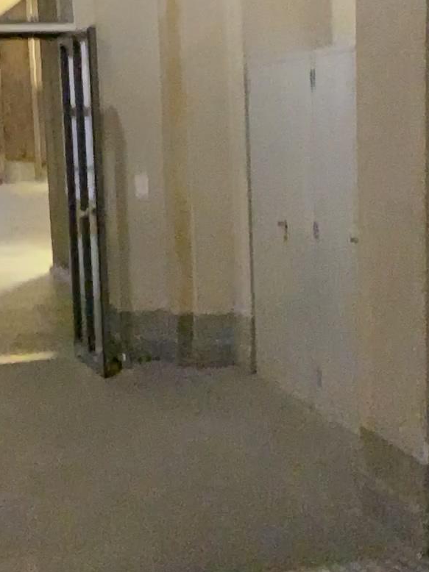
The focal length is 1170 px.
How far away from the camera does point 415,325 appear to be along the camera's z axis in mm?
4198

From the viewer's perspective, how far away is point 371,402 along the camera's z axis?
14.7ft

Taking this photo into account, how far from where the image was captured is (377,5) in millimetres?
4032

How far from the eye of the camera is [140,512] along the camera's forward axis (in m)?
4.62

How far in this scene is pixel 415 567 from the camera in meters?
4.06

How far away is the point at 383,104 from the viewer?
13.4 ft

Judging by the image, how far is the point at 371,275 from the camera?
14.0 ft

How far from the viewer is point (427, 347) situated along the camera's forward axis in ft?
13.8

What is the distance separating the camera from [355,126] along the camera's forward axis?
4.16m
